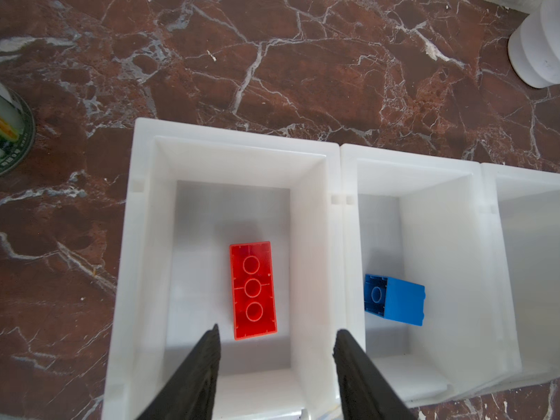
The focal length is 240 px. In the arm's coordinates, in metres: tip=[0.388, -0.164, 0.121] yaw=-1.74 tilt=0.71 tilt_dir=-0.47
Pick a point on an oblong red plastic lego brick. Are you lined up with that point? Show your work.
Oblong red plastic lego brick: at (254, 305)
Spot straight below the gripper: (245, 307)
Offset right in the image: about 0.006 m
Offset up in the image: about 0.001 m
Image right, in the arm's axes = (cos(yaw), sin(yaw)) = (cos(-1.74), sin(-1.74)) = (-0.168, -0.986)
Image up, in the arm's axes = (-sin(yaw), cos(yaw)) = (0.986, -0.168)
Move = offset right * image right + offset up * image up = 0.006 * (-0.168, -0.986) + 0.001 * (0.986, -0.168) = (0.000, -0.006) m
New position = tip + move = (0.388, -0.164) + (0.000, -0.006) = (0.388, -0.170) m
Length of the move = sqrt(0.000^2 + (-0.006)^2) = 0.006 m
Lined up (within 0.02 m)? 0.006 < 0.02, so yes
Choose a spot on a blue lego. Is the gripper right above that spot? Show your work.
Blue lego: at (394, 298)
Spot straight below the gripper: (245, 307)
Offset right in the image: about 0.122 m
Offset up in the image: about 0.003 m
Image right, in the arm's axes = (cos(yaw), sin(yaw)) = (cos(-1.74), sin(-1.74)) = (-0.168, -0.986)
Image up, in the arm's axes = (-sin(yaw), cos(yaw)) = (0.986, -0.168)
Move = offset right * image right + offset up * image up = 0.122 * (-0.168, -0.986) + 0.003 * (0.986, -0.168) = (-0.018, -0.121) m
New position = tip + move = (0.388, -0.164) + (-0.018, -0.121) = (0.370, -0.285) m
Length of the move = sqrt((-0.018)^2 + (-0.121)^2) = 0.122 m
Lined up (within 0.02 m)? 0.122 >= 0.02, so no
